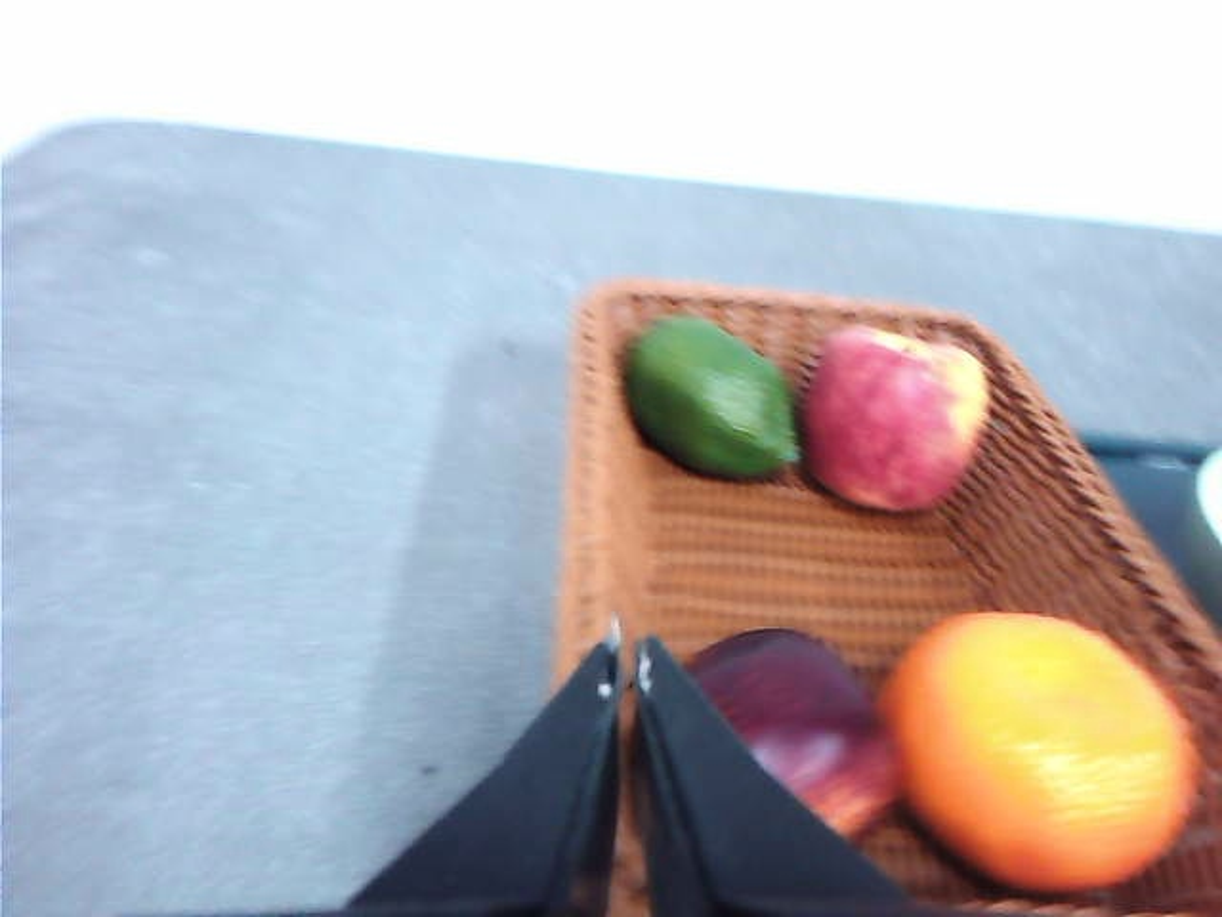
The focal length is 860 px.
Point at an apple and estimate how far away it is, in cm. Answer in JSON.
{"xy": [898, 405], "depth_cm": 33.0}
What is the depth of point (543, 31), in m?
0.629
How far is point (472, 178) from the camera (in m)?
0.651
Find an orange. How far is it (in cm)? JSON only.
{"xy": [1051, 759], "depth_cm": 21.3}
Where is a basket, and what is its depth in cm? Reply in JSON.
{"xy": [697, 562], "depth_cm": 33.5}
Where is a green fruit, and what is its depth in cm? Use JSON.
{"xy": [711, 402], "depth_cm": 34.8}
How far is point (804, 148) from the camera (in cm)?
69.0
